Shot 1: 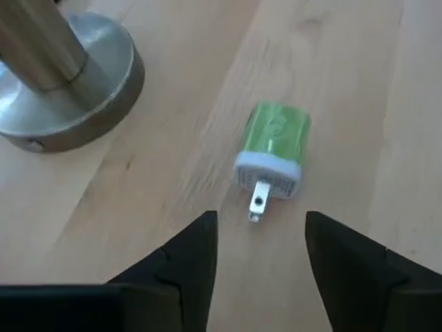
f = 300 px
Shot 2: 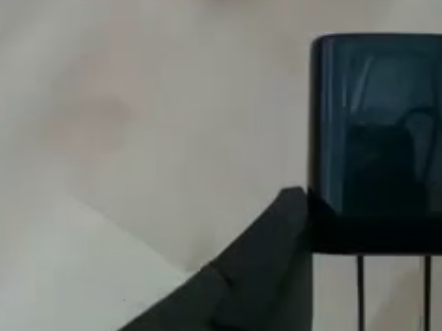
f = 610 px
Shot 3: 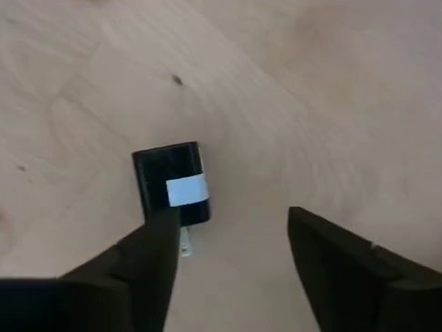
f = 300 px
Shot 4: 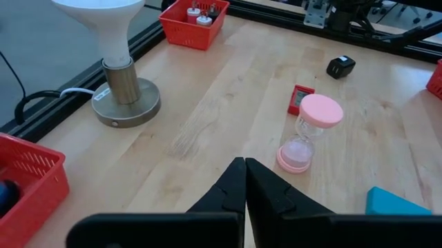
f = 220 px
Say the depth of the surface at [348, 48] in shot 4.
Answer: 533 millimetres.
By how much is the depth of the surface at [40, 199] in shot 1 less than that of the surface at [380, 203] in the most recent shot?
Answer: 92 millimetres.
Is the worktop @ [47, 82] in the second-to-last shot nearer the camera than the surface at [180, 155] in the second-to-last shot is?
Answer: No.
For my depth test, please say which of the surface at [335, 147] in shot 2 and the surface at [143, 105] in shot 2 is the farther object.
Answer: The surface at [143, 105] in shot 2.
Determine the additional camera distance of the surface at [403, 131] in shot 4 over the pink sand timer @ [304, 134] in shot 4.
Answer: 108 millimetres.
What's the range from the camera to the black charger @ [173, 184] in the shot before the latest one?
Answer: 136 millimetres.
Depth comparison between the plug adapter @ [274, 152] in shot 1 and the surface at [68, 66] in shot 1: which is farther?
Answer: The surface at [68, 66] in shot 1.
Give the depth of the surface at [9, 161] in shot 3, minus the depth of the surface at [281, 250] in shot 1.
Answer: 33 millimetres.
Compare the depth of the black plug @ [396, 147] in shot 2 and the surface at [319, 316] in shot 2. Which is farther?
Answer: The surface at [319, 316] in shot 2.
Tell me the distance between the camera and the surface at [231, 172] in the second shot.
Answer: 184 millimetres.
